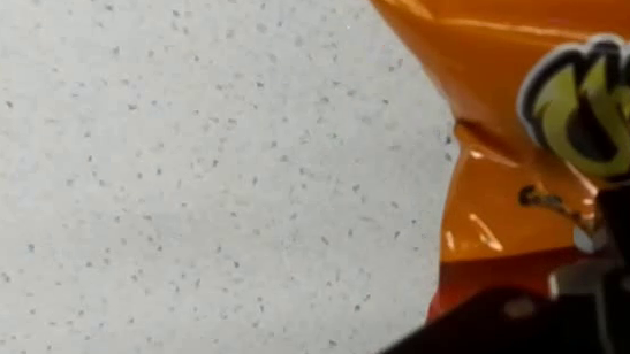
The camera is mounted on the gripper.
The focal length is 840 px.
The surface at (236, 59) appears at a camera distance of 32.1 centimeters.
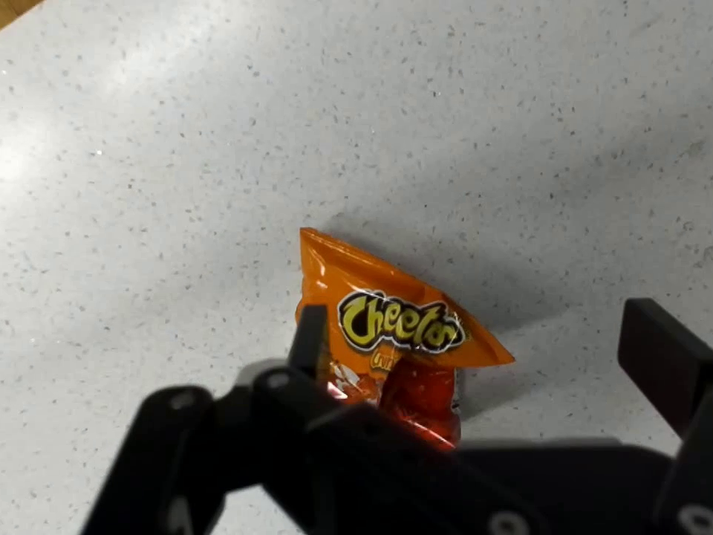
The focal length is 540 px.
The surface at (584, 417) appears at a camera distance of 32.9 centimeters.
